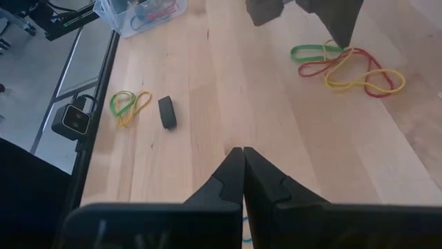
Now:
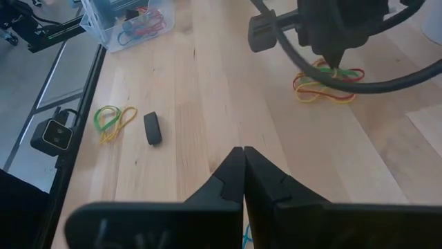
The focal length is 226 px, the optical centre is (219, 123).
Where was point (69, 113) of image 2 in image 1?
[86, 98]
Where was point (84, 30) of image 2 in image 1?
[98, 16]
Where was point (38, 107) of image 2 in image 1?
[57, 95]
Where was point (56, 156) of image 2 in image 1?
[76, 140]
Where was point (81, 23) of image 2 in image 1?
[95, 9]
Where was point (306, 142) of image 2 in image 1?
[325, 125]
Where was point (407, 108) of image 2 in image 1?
[439, 88]
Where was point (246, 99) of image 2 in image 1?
[262, 81]
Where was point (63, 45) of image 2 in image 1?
[79, 33]
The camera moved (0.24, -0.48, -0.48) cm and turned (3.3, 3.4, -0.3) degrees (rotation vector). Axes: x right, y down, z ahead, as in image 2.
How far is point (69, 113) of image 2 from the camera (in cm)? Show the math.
Match in image 1: (86, 98)
Lens distortion: small
Corrected for the turn = (86, 98) rotated by (-3.3, -3.4, 0.3) degrees = (68, 110)
Shift in y = 110 - 113 = -3 px, too small to triangulate
Depth ~ 42.1 cm
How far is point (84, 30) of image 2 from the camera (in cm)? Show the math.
Match in image 1: (98, 16)
Lens distortion: small
Corrected for the turn = (98, 16) rotated by (-3.3, -3.4, 0.3) degrees = (84, 28)
Shift in y = 28 - 30 = -2 px, too small to triangulate
Depth ~ 65.6 cm
